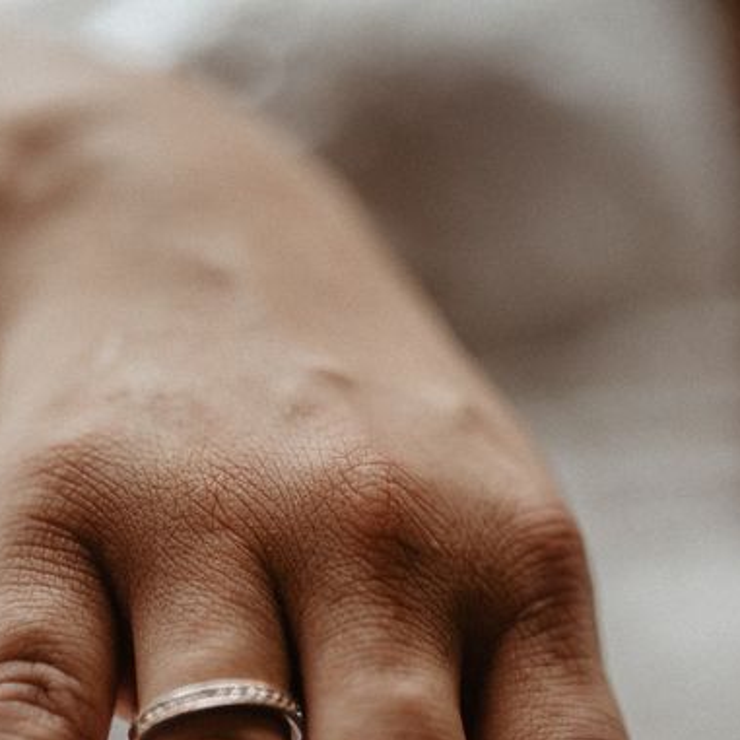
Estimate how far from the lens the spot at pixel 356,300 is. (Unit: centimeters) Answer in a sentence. The camera sees the spot at pixel 356,300 at a depth of 31.1 cm.
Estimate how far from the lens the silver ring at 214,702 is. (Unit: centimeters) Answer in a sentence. The camera sees the silver ring at 214,702 at a depth of 23.8 cm.
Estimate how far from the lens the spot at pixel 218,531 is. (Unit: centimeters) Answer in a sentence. The camera sees the spot at pixel 218,531 at a depth of 25.1 cm.
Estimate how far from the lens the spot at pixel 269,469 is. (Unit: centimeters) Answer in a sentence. The camera sees the spot at pixel 269,469 at a depth of 25.9 cm.
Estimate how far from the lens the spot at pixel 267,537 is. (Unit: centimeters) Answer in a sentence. The camera sees the spot at pixel 267,537 at a depth of 25.2 cm.
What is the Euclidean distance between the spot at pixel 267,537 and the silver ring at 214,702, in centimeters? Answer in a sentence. A straight line from the spot at pixel 267,537 to the silver ring at 214,702 would be 2.4 cm long.
